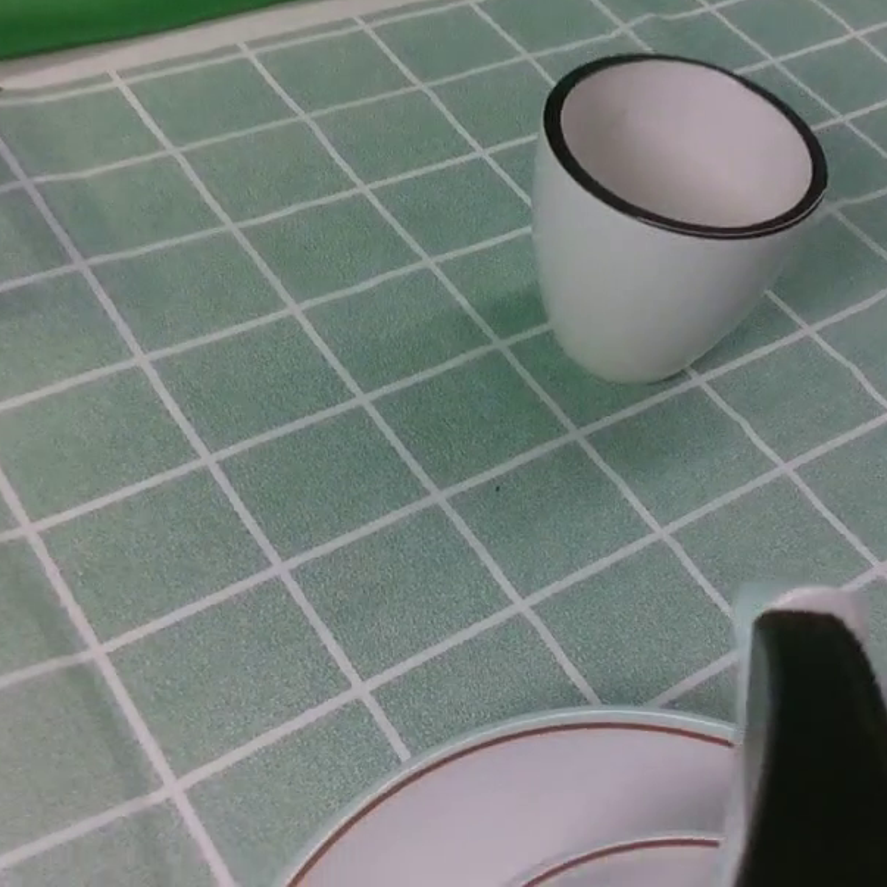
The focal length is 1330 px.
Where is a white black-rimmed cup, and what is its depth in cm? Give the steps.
Location: (656, 139)
Opposite edges: (571, 356), (727, 71)
Apparent span = √((727 - 571)² + (356 - 71)²) = 325 px
Actual span ≈ 9.2 cm
Distance = focal length × actual span / apparent span = 1330 × 9.2 / 325 = 37.6 cm
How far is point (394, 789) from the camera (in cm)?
27.8
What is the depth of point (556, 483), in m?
0.36
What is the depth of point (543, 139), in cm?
34.3
